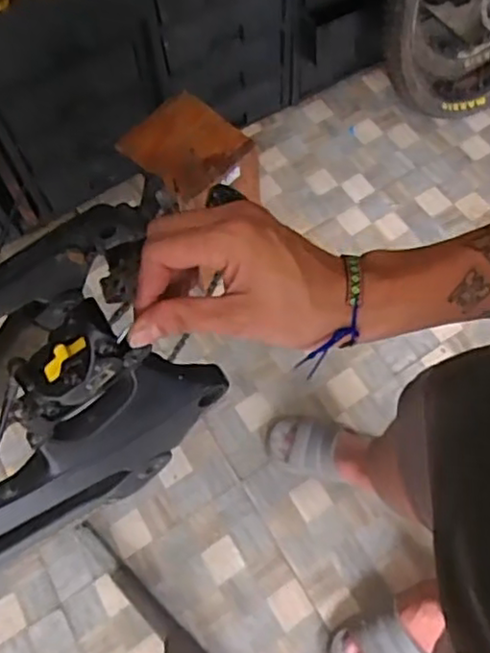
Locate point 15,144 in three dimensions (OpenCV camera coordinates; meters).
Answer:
(-0.501, -0.405, 1.369)

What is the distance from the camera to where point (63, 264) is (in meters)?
0.522

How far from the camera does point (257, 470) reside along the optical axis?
4.748 feet

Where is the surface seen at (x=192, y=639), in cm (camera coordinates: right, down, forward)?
(-9.9, 56.8, 132.7)

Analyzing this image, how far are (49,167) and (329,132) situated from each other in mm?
756

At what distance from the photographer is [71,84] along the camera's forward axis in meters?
1.304

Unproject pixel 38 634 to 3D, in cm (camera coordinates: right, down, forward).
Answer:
(-39.4, 56.9, 134.7)

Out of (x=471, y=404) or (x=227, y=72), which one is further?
(x=227, y=72)

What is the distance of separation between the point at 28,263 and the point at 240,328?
8.75 inches

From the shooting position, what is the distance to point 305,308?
36.1 cm

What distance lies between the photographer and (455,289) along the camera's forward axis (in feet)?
1.212

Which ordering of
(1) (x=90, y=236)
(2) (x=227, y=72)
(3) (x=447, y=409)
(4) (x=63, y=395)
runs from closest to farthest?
(4) (x=63, y=395) → (1) (x=90, y=236) → (3) (x=447, y=409) → (2) (x=227, y=72)

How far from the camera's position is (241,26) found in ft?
4.594

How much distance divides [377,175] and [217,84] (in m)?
0.489

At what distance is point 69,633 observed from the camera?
1.352 metres

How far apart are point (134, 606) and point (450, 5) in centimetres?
184.3

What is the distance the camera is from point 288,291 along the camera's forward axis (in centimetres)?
35.6

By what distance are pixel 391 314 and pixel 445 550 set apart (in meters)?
0.243

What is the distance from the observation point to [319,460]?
1.418m

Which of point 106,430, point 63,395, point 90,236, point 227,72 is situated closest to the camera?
point 63,395

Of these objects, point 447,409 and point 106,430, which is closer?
point 106,430

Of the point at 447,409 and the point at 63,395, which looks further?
the point at 447,409

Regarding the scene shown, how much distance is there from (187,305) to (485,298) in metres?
0.169
